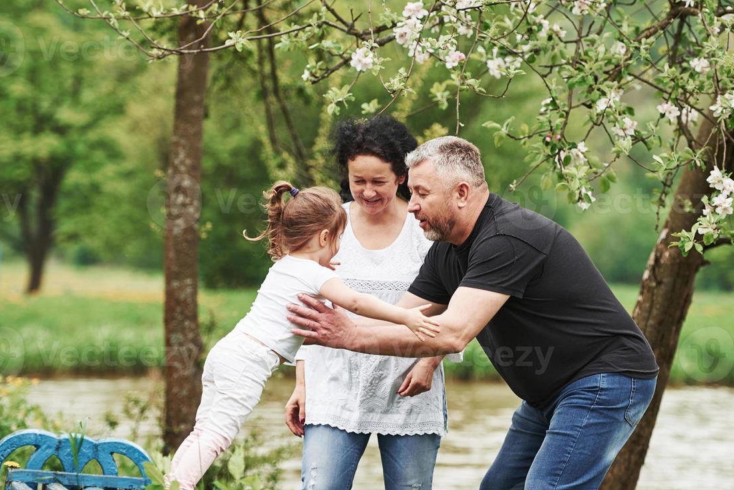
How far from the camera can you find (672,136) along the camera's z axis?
14.8 feet

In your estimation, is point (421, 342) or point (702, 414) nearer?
point (421, 342)

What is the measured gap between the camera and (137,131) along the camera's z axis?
24.4m

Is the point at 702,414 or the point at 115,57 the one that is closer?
the point at 702,414

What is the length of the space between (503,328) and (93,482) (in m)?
1.94

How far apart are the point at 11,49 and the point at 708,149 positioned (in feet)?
80.7

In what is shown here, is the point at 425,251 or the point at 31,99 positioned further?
the point at 31,99

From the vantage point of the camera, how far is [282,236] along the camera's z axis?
3784mm

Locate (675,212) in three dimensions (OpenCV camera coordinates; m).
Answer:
(1.65, -0.17, 5.17)

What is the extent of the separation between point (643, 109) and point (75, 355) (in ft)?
125

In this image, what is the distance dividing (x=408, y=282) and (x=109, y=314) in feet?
57.1

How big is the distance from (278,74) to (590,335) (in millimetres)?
5824

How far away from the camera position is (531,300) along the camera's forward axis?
11.3 feet

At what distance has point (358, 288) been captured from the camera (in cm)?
391

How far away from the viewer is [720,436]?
12.4m

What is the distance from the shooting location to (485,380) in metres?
16.6

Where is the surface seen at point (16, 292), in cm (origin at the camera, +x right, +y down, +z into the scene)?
(-1001, 136, 2818)

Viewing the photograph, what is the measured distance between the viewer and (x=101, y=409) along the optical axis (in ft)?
40.0

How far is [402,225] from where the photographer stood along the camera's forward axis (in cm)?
401

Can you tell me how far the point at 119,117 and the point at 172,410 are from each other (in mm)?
21422

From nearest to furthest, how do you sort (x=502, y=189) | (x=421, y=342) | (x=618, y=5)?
1. (x=421, y=342)
2. (x=618, y=5)
3. (x=502, y=189)

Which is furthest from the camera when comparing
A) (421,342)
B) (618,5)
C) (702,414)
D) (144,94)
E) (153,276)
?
(153,276)

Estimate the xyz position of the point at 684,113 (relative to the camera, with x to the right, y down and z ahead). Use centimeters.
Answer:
(149, -62, 451)
